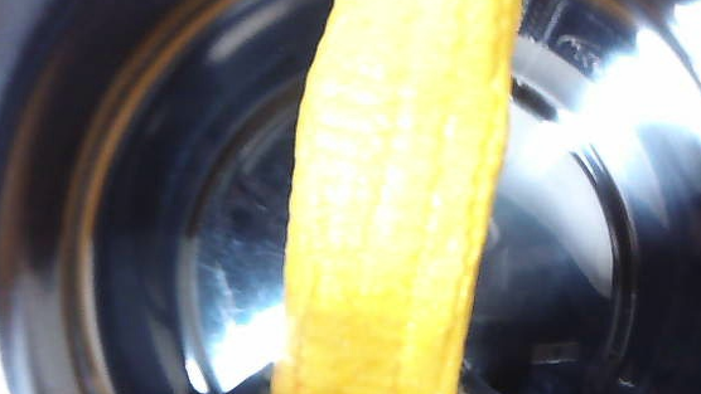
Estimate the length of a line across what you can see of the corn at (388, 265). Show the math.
Real size: about 3.4 cm
Endpoints: (286, 254), (477, 275)
Size in pixels = sqrt((477 - 286)^2 + (275 - 254)^2) = 192 px
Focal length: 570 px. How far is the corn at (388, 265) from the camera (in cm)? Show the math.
Distance from the camera = focal length * real size / size in pixels = 570 * 3.4 / 192 = 10.1 cm
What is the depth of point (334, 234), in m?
0.095
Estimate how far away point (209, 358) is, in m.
0.191
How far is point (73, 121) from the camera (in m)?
0.141
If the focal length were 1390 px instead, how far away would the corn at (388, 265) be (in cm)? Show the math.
Distance from the camera = focal length * real size / size in pixels = 1390 * 3.4 / 192 = 24.6 cm
